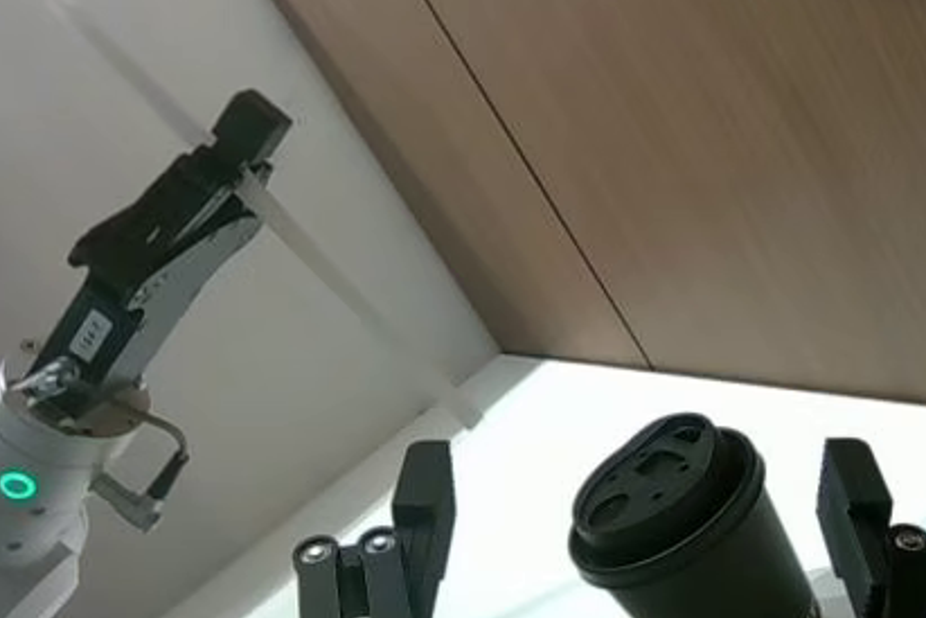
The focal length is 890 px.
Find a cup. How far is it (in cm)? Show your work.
Location: (701, 531)
Endpoints: (602, 589), (781, 521)
Apparent size = √((781 - 602)² + (589 - 521)²) = 191 px
True size ≈ 7.8 cm
Depth = focal length × true size / apparent size = 890 × 7.8 / 191 = 36.3 cm
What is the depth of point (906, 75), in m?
0.378
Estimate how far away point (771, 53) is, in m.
0.433
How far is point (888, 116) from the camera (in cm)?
40.0
